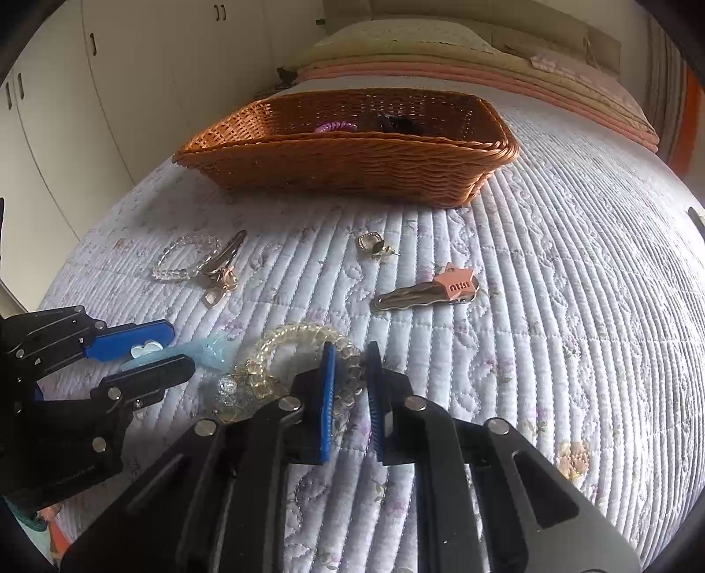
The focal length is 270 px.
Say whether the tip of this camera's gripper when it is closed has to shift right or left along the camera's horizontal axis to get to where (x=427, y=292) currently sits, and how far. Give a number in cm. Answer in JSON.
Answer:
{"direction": "right", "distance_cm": 3.8}

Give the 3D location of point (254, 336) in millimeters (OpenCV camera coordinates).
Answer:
(-51, 27, 137)

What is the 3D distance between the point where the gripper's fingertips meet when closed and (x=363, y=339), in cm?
1.2

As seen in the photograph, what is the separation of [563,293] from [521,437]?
0.388ft

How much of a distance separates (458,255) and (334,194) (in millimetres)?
110

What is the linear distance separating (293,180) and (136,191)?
1.091 feet

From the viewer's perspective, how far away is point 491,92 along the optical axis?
0.598 m

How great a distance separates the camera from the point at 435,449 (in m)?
0.059

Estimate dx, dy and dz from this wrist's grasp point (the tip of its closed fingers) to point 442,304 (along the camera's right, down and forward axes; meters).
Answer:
(0.047, -0.027, 0.009)

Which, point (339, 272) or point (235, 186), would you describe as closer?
point (339, 272)

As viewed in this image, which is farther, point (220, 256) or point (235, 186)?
point (235, 186)

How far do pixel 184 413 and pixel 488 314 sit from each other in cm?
16.7

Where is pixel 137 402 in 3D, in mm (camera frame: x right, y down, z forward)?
(-98, 53, 87)

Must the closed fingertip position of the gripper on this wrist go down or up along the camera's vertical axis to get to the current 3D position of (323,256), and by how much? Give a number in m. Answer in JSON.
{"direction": "up", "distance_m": 0.055}

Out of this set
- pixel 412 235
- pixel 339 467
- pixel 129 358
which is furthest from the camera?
pixel 412 235

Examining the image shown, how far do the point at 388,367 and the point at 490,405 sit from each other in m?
0.051

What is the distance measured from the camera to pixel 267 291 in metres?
0.155

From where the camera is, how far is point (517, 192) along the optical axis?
202 mm

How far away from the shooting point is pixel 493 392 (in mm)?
104

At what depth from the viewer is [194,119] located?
1033mm

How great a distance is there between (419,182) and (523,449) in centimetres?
16.4

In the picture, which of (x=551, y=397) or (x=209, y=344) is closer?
(x=551, y=397)

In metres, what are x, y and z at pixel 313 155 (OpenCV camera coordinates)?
(-0.025, -0.085, 0.160)

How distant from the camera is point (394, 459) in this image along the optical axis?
0.219ft

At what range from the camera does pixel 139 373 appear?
0.092 meters

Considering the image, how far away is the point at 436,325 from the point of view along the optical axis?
0.429 feet

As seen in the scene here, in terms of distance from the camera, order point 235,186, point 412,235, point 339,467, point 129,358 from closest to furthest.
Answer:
point 339,467 → point 129,358 → point 412,235 → point 235,186
